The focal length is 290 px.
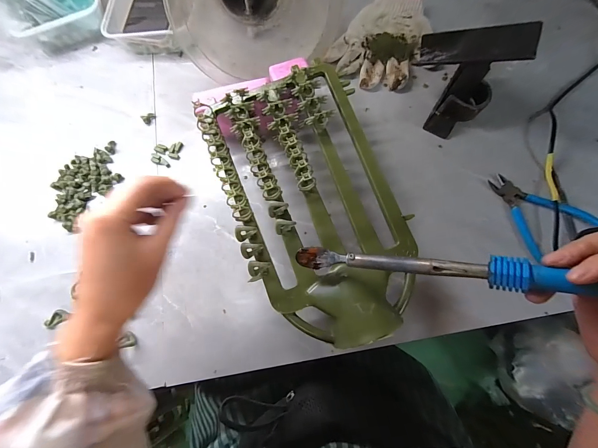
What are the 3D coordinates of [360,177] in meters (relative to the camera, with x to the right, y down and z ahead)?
(0.085, -0.064, 0.407)

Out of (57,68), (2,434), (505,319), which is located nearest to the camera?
(2,434)

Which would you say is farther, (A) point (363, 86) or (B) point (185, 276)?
(A) point (363, 86)

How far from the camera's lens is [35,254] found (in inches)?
16.31

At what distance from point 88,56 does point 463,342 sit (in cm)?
132.8

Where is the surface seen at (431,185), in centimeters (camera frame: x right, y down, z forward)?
(18.6, -5.4, 41.5)

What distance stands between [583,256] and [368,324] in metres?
0.176

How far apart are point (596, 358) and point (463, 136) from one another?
0.313 meters

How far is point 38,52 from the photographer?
526mm

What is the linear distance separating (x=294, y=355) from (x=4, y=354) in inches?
14.64

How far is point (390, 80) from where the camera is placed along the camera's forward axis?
1.521 feet

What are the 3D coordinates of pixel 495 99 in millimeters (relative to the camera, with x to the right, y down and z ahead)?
(312, -199, 470)

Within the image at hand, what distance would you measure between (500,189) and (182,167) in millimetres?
459

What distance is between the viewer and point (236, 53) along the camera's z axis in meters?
0.449

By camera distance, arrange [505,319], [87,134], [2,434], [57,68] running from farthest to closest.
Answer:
[57,68], [87,134], [505,319], [2,434]

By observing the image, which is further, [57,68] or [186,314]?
[57,68]

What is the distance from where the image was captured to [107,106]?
48.3 centimetres

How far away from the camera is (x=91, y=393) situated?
0.214 meters

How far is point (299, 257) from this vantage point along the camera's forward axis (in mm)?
319

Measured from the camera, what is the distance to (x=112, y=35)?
1.538 feet

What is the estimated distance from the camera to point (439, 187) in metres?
0.415

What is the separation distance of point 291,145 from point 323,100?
0.241 feet
